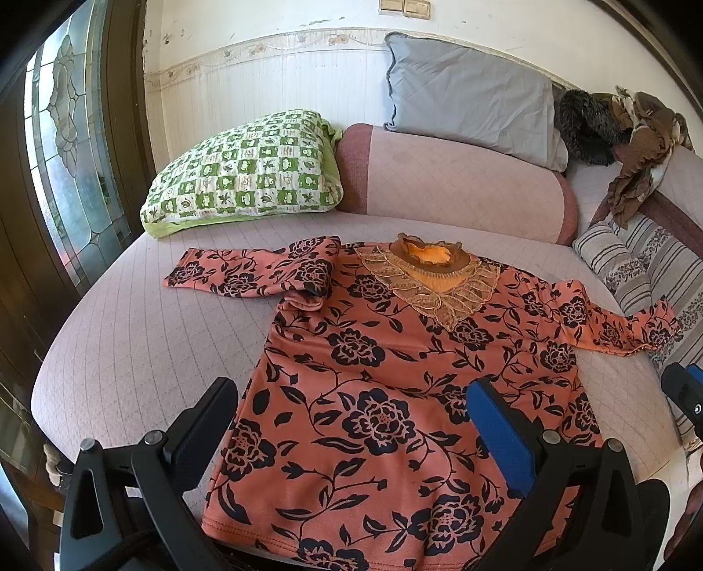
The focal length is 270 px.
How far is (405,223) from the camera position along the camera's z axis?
659 millimetres

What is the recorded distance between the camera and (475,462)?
0.22 metres

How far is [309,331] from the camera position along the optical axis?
14.33 inches

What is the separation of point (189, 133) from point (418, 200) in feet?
3.20

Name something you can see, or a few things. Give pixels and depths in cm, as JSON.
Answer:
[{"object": "orange floral shirt", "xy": [387, 382], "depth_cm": 30.9}]

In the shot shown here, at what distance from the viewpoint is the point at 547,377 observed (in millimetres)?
308

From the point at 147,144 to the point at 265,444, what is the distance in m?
1.23

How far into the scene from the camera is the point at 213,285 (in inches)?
17.48

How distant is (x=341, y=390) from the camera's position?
0.29 meters

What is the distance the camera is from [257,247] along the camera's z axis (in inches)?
21.36

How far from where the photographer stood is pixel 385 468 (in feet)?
0.74

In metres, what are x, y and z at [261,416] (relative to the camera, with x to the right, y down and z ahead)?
(-0.096, 0.122, 0.258)

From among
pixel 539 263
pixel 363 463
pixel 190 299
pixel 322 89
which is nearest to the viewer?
pixel 363 463

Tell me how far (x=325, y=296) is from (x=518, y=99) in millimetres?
820

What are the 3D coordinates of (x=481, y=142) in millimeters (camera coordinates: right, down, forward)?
(387, -473, 639)

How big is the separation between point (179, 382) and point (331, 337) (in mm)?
223

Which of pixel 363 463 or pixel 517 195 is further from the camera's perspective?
pixel 517 195

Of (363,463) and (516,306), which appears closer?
(363,463)
